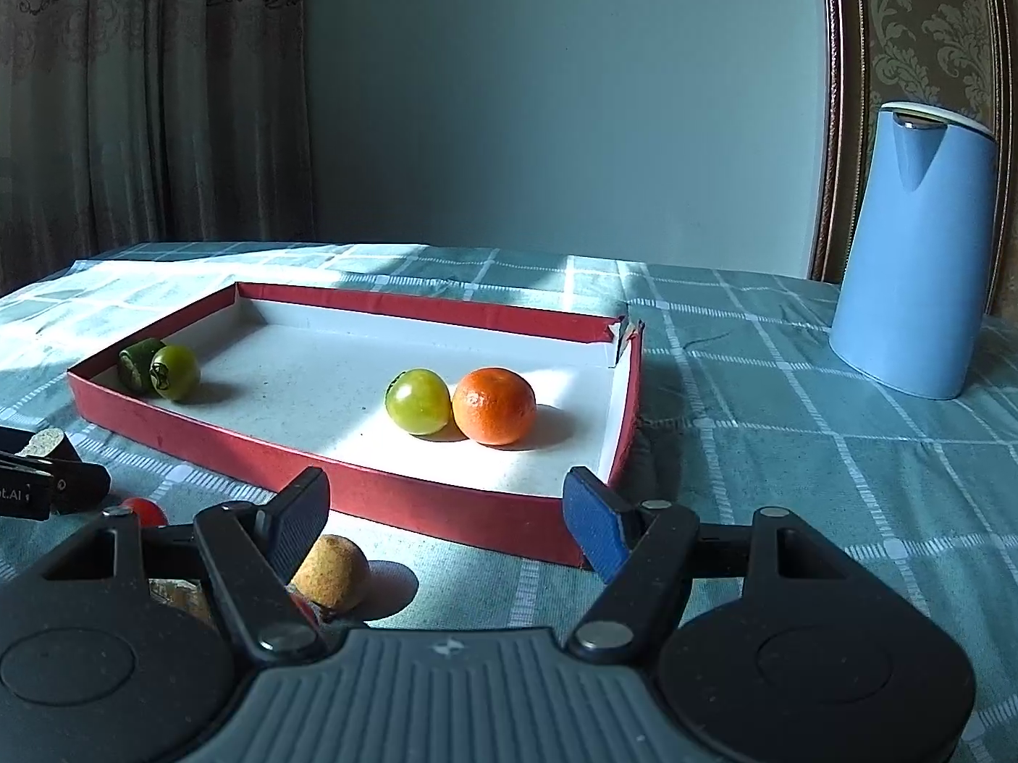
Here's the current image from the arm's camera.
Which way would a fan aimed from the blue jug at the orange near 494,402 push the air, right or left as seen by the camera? Left.
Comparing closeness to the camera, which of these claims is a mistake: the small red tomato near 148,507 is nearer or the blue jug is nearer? The blue jug is nearer.
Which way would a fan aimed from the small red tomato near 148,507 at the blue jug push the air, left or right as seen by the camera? Right.
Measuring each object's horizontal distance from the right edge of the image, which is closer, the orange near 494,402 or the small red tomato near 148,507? The orange.
